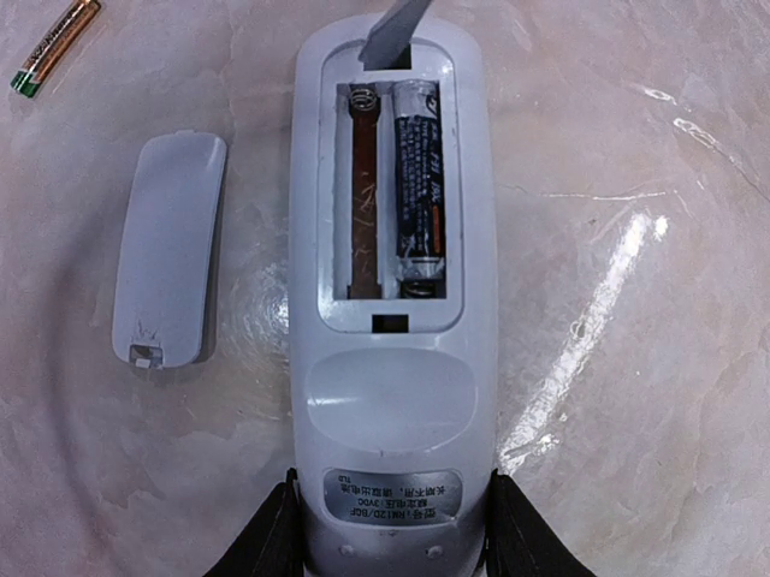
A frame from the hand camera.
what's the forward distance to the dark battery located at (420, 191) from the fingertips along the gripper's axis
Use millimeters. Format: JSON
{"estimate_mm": 17}

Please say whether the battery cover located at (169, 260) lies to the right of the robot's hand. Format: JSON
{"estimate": false}

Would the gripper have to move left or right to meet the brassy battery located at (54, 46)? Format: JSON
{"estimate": "left"}

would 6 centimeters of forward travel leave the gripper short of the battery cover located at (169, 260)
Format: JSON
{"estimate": false}

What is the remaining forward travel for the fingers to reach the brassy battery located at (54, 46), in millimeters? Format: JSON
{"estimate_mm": 64}

